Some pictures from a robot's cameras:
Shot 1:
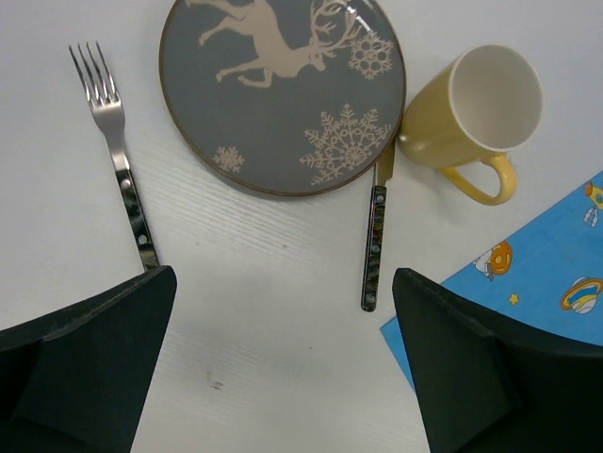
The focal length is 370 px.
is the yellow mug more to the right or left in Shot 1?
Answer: right
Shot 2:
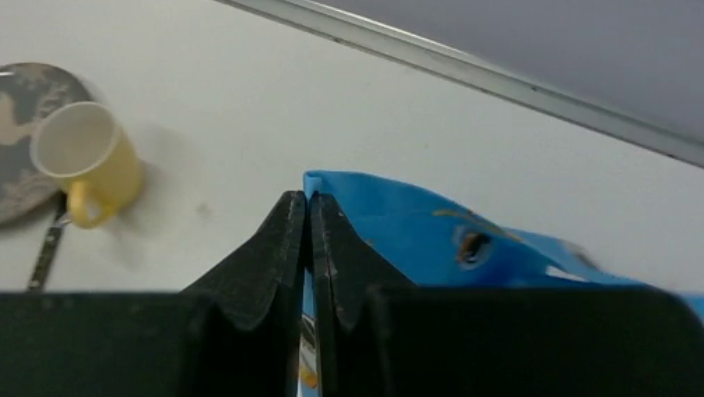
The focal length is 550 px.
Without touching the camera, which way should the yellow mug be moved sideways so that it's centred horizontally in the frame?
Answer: right
